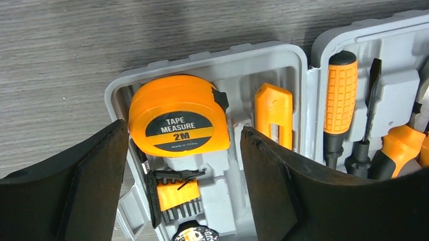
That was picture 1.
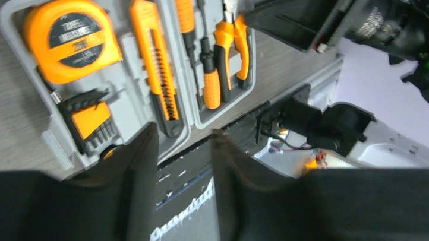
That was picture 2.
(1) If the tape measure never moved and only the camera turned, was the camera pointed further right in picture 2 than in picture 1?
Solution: yes
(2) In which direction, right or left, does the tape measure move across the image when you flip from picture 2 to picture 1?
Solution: right
